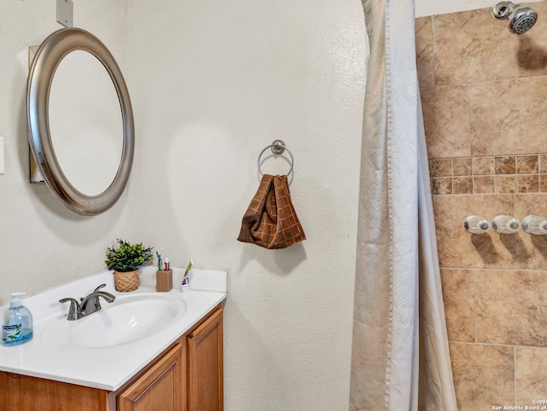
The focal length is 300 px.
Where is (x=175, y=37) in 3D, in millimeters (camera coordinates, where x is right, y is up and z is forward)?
(-503, 860, 1534)

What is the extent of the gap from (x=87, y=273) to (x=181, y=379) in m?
0.65

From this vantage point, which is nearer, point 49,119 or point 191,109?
point 49,119

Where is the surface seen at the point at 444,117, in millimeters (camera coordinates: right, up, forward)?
(712, 365, 1280)

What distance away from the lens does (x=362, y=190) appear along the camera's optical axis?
39.8 inches

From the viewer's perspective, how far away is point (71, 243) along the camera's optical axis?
1.26 metres

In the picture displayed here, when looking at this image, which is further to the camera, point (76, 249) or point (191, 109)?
point (191, 109)

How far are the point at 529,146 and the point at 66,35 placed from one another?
1.85 metres

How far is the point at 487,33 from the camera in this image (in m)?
1.23

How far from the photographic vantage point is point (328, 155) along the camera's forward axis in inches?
54.7

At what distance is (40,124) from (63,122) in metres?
0.12

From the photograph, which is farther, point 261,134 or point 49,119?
point 261,134

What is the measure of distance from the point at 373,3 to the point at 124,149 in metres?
1.22

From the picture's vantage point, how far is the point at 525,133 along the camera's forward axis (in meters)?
1.21

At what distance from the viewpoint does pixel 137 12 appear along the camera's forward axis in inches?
61.8

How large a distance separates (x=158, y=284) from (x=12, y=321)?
571mm

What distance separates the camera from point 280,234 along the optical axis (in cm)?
130

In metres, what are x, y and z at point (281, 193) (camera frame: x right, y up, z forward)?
(0.03, 0.05, 1.34)

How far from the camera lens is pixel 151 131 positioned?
156 cm

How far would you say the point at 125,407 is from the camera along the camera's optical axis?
31.1 inches

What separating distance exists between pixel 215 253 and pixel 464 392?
4.02ft
